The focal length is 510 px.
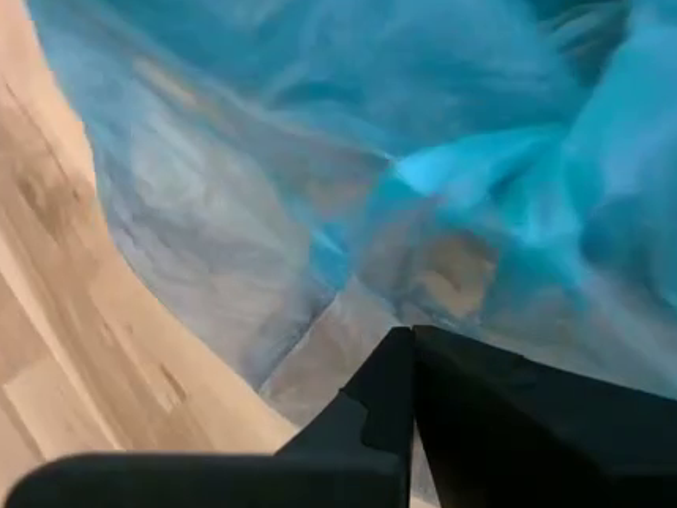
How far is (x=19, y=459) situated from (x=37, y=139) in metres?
0.216

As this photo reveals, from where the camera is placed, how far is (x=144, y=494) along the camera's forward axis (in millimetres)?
36

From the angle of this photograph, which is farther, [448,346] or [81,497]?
[448,346]

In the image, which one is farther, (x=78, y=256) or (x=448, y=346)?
(x=78, y=256)

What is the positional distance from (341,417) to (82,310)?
0.326 meters

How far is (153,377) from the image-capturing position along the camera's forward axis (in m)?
0.334

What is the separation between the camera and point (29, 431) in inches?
13.65

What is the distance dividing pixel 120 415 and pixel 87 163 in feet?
0.553

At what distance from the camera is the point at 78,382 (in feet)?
1.124

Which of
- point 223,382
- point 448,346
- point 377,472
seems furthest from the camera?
point 223,382

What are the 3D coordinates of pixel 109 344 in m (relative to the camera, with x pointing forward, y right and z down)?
(0.340, -0.149, 0.059)

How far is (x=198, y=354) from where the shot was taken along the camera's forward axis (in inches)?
12.97

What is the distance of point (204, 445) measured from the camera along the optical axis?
32.6 centimetres

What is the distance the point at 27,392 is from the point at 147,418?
0.087 metres

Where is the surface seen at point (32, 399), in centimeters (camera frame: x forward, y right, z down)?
(34.8, -20.4, 9.8)

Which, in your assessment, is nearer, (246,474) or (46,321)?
(246,474)

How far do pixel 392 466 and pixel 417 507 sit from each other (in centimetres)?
29.6

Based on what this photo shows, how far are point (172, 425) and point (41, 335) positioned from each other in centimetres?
10.9

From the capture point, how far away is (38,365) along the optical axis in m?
0.348

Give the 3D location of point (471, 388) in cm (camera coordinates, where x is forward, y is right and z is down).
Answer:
(7.5, 2.0, 2.0)

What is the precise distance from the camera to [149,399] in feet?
1.094

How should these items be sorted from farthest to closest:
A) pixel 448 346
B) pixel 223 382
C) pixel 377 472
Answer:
pixel 223 382
pixel 448 346
pixel 377 472

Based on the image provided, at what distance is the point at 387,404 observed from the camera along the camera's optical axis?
0.069m
